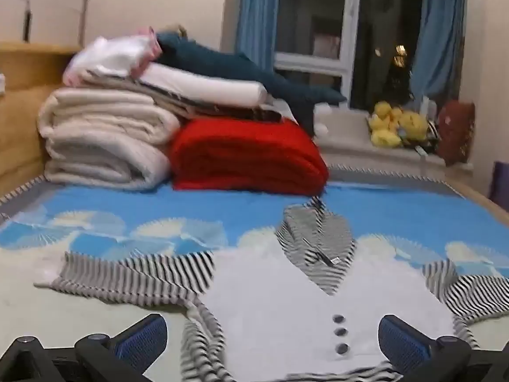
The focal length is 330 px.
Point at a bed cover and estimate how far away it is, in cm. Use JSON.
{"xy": [31, 229], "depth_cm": 74.6}
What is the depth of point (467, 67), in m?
1.553
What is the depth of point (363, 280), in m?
0.654
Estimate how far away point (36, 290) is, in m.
0.517
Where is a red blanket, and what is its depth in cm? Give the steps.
Pixel: (212, 154)
Opposite edges: (169, 151), (322, 159)
Span in the image = sqrt((322 - 169)^2 + (159 - 151)^2) = 153 px
Actual span: about 55.8 cm
Distance = focal length * actual span / span in the image = 330 * 55.8 / 153 = 120.4 cm
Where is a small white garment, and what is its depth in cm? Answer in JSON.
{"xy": [275, 317], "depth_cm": 53.1}
